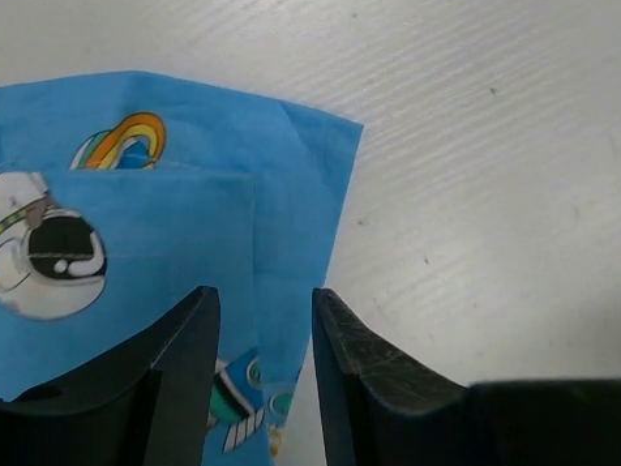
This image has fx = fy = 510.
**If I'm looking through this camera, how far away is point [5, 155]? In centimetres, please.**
15.3 centimetres

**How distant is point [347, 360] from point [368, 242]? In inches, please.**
3.6 inches

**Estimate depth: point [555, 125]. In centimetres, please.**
17.1 centimetres

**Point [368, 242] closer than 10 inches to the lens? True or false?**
True

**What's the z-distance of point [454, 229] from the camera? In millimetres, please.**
179 millimetres

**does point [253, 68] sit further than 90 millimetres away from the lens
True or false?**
True

